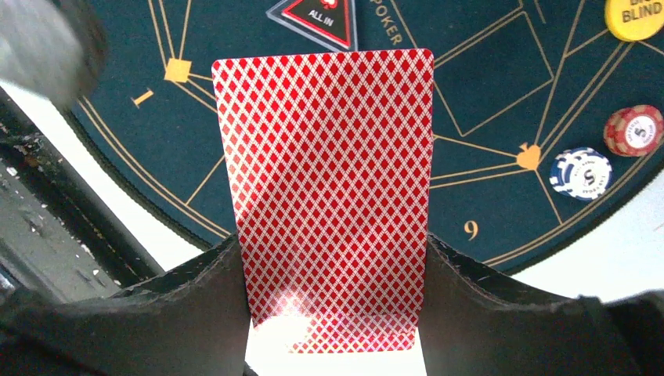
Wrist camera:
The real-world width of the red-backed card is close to 62mm.
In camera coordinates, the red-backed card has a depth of 98mm.
